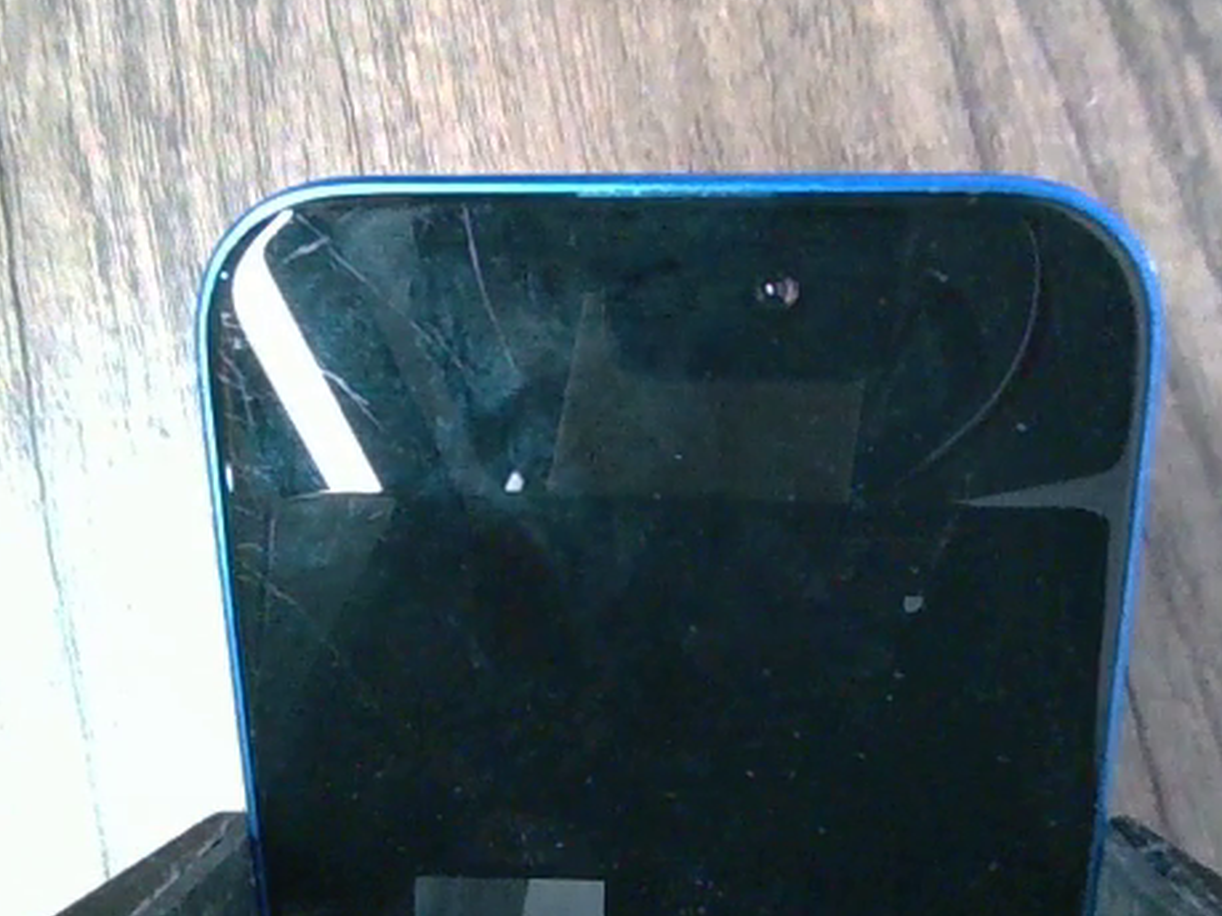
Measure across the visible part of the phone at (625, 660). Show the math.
True span ≈ 7.0 cm
Endpoints: (237, 663), (1121, 658)
Apparent span = √((1121 - 237)² + (663 - 658)²) = 884 px
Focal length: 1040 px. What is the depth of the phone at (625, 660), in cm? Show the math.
Distance from the camera = focal length × true span / apparent span = 1040 × 7.0 / 884 = 8.2 cm
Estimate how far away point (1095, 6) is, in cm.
14.4
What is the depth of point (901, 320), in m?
0.076
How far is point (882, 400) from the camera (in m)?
0.077
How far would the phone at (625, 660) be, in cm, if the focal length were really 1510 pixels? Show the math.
Distance from the camera = focal length × true span / apparent span = 1510 × 7.0 / 884 = 12.0 cm
